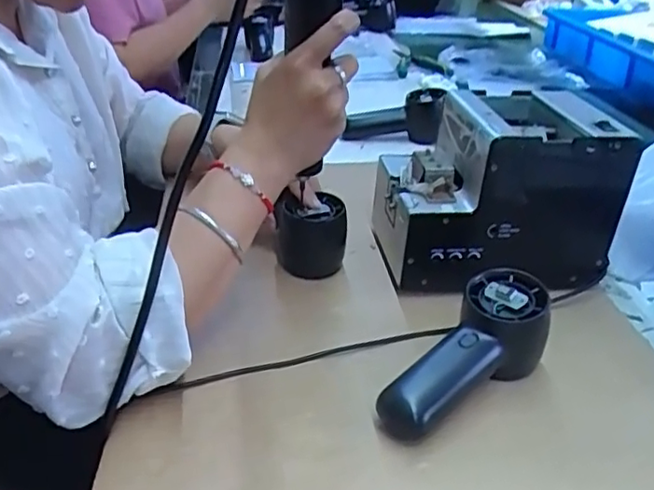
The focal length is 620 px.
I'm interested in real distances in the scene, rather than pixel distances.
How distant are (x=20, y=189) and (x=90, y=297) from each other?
0.075m

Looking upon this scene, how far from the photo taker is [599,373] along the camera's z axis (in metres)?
0.479

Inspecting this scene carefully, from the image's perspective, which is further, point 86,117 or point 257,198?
point 86,117

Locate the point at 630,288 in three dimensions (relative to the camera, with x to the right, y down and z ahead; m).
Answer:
(0.281, 0.040, 0.589)

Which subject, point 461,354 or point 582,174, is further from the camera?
point 582,174

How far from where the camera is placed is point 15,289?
34.5cm

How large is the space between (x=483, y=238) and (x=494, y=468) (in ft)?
0.654

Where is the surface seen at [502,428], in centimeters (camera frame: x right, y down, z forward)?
(11.8, 12.4, 42.4)

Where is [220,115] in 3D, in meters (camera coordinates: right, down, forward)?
(-0.115, -0.140, 0.660)

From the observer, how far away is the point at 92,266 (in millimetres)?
370

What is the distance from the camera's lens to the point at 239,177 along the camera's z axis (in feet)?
1.458

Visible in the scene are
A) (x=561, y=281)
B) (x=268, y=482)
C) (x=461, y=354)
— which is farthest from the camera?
(x=561, y=281)

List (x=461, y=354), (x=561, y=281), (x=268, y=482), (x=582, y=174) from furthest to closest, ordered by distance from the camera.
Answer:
(x=561, y=281) > (x=582, y=174) > (x=461, y=354) > (x=268, y=482)

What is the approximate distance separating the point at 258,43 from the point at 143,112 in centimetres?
66.9

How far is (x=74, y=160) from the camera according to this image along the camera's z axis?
53.2 centimetres

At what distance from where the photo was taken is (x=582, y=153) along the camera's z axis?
498 millimetres

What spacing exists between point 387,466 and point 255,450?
8.5 cm

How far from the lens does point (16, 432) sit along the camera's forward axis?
1.581ft

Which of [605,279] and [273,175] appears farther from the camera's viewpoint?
[605,279]

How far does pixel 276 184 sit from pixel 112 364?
182 mm

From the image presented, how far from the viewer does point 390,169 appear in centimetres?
59.1

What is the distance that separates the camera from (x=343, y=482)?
378 millimetres

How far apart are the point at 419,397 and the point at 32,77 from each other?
38.1cm
